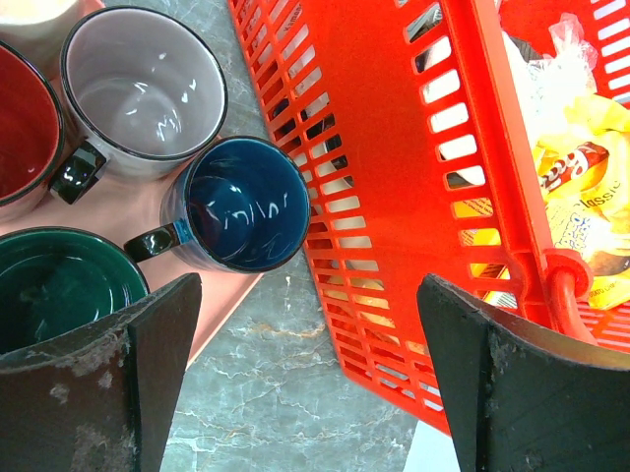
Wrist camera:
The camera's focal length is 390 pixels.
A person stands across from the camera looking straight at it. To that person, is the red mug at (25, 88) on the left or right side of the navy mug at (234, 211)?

right

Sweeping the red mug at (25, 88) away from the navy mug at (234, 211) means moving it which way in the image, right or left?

left

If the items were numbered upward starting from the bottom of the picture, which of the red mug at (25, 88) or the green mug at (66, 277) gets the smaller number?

the green mug

